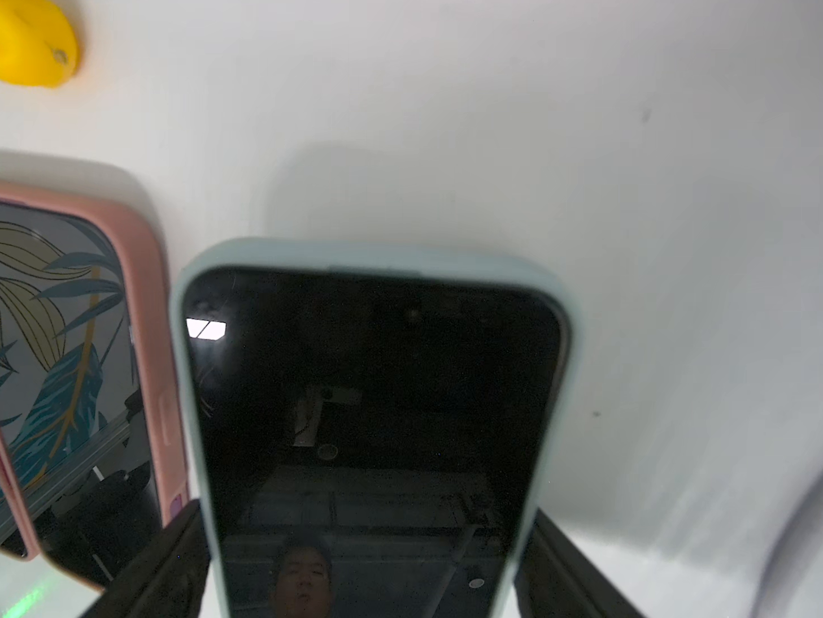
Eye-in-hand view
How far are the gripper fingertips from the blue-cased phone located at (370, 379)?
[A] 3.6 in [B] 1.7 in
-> B
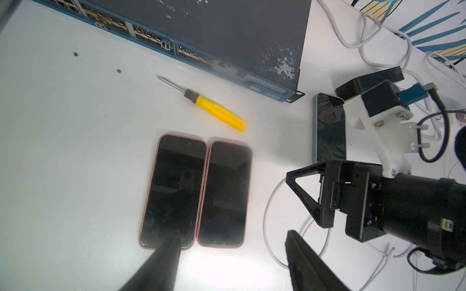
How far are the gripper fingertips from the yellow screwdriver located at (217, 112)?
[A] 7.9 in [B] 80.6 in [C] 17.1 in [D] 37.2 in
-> A
